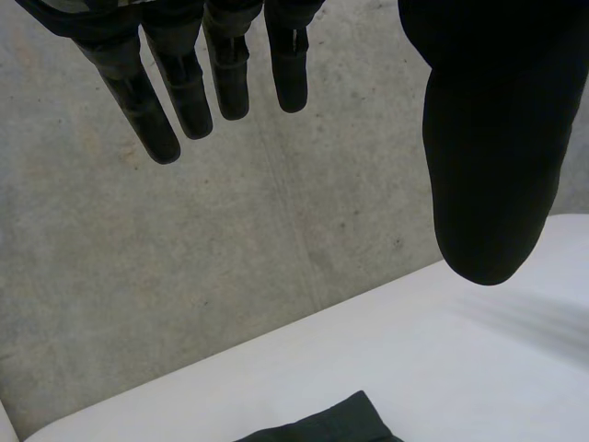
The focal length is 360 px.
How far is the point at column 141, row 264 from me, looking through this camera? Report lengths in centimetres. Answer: 64.8 centimetres.
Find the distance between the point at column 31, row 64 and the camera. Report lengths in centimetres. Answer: 58.6 centimetres.
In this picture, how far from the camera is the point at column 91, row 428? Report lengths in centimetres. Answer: 55.8 centimetres.
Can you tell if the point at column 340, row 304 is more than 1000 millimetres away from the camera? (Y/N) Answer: N.
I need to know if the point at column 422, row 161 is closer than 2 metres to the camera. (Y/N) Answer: Y.
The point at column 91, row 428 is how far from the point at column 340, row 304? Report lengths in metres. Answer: 0.477 metres.
